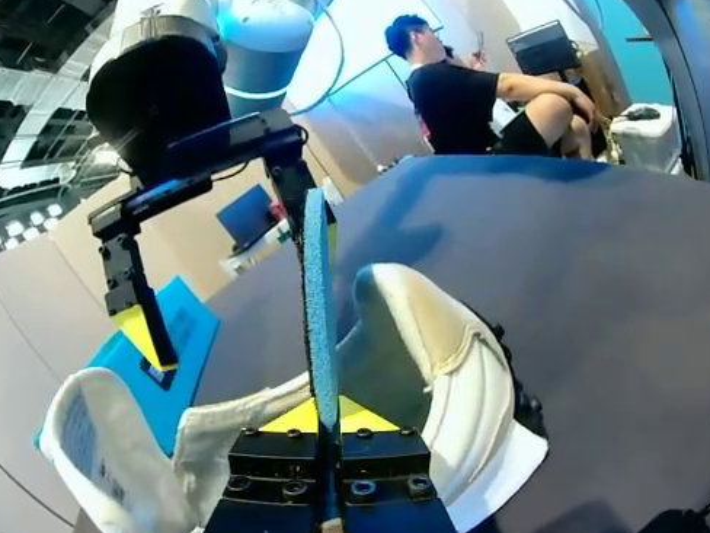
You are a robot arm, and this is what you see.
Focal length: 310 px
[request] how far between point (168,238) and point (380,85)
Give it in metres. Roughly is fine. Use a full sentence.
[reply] distance from point (168,238) to point (380,85) is roughly 2.0 m
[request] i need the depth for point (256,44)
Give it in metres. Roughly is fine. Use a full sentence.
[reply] Seen from the camera, point (256,44) lies at a depth of 0.2 m.
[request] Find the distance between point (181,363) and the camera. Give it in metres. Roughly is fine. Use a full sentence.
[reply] The distance between the camera and point (181,363) comes out to 0.4 m.
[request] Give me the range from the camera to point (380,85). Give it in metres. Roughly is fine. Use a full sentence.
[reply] In this image, the depth of point (380,85) is roughly 1.7 m.
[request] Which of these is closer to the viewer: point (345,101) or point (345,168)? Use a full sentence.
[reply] Of the two, point (345,101) and point (345,168), the one nearest the camera is point (345,101).
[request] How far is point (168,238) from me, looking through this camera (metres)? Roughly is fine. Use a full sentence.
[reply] Looking through the camera, point (168,238) is about 2.2 m away.
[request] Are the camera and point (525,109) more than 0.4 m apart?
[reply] yes
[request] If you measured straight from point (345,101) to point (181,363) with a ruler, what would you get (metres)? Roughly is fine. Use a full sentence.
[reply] As the crow flies, point (345,101) to point (181,363) is 1.9 m.
